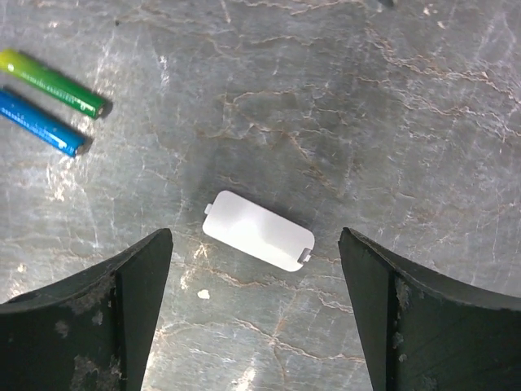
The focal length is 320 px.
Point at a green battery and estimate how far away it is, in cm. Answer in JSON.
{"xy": [17, 64], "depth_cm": 13.3}
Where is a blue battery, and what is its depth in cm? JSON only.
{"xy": [20, 112], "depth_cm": 13.9}
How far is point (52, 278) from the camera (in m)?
0.172
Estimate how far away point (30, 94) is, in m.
0.146
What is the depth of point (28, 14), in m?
0.137
